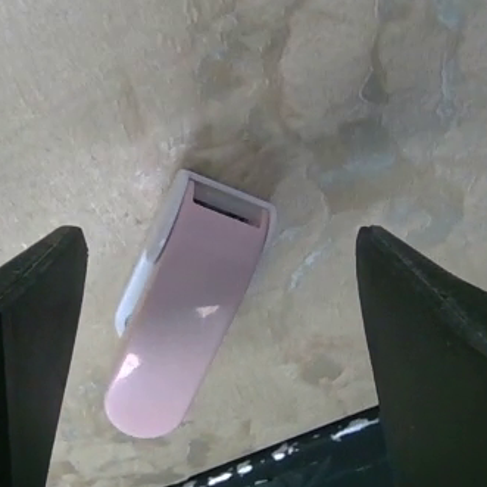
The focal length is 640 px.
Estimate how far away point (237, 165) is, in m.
0.177
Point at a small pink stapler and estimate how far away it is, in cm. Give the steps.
Position in the image: (208, 239)
Edges: (123, 432), (231, 188)
Size in pixels = sqrt((231 - 123)**2 + (432 - 188)**2) = 267 px
Actual size ~ 6.9 cm
Depth = focal length * actual size / size in pixels = 640 * 6.9 / 267 = 16.5 cm
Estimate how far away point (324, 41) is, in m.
0.160
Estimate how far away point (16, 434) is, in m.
0.101
